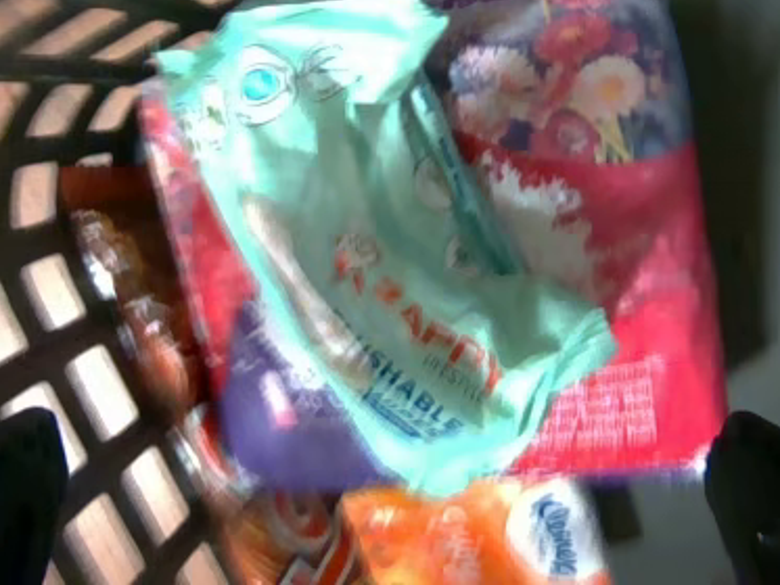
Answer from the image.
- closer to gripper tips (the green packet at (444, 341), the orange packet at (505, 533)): green packet
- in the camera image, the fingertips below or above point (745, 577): above
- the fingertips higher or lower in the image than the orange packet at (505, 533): higher
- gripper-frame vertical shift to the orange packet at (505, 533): down 10.5 cm
